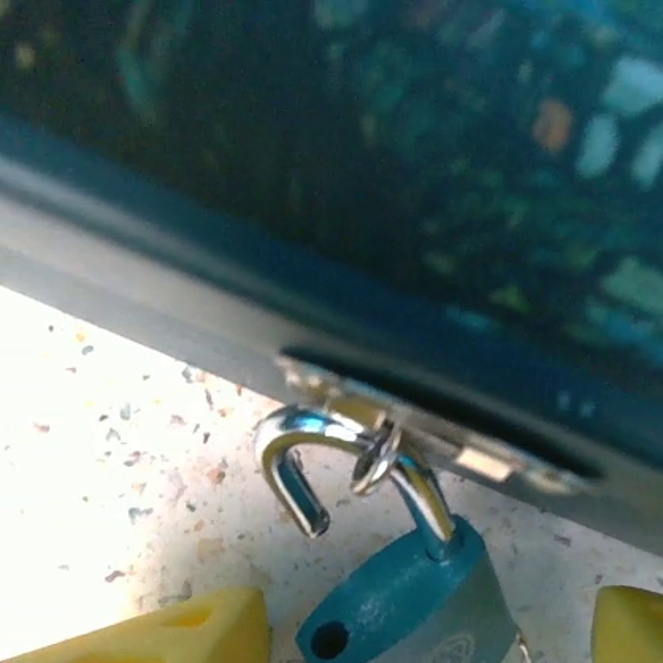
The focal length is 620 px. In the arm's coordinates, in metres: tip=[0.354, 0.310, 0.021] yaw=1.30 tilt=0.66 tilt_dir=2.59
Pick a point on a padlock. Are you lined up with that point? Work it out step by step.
Padlock: pixel (410, 633)
Spot straight below the gripper: (430, 617)
Gap right in the image ≈ -0.008 m
Gap up in the image ≈ 0.003 m
Image right, in the arm's axes = (cos(yaw), sin(yaw)) = (cos(1.30), sin(1.30)) = (0.267, 0.964)
Image up, in the arm's axes = (-sin(yaw), cos(yaw)) = (-0.964, 0.267)
Move = gap right × image right + gap up × image up = -0.008 × (0.267, 0.964) + 0.003 × (-0.964, 0.267) = (-0.005, -0.007) m
New position = tip + move = (0.354, 0.310) + (-0.005, -0.007) = (0.349, 0.303) m
Length of the move = √((-0.005)² + (-0.007)²) = 0.009 m
Lined up (within 0.02 m)? 0.009 < 0.02, so yes
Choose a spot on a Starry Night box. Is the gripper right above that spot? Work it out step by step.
Starry Night box: pixel (576, 141)
Spot straight below the gripper: (430, 617)
Gap right in the image ≈ -0.007 m (as if seen from straight overhead; perspective puts the point's pixel right of the landing spot)
Gap up in the image ≈ 0.036 m
Image right, in the arm's axes = (cos(yaw), sin(yaw)) = (cos(1.30), sin(1.30)) = (0.267, 0.964)
Image up, in the arm's axes = (-sin(yaw), cos(yaw)) = (-0.964, 0.267)
Move = gap right × image right + gap up × image up = -0.007 × (0.267, 0.964) + 0.036 × (-0.964, 0.267) = (-0.037, 0.003) m
New position = tip + move = (0.354, 0.310) + (-0.037, 0.003) = (0.317, 0.313) m
Length of the move = √((-0.037)² + 0.003²) = 0.037 m
Lined up (within 0.02 m)? 0.037 ≥ 0.02, so no
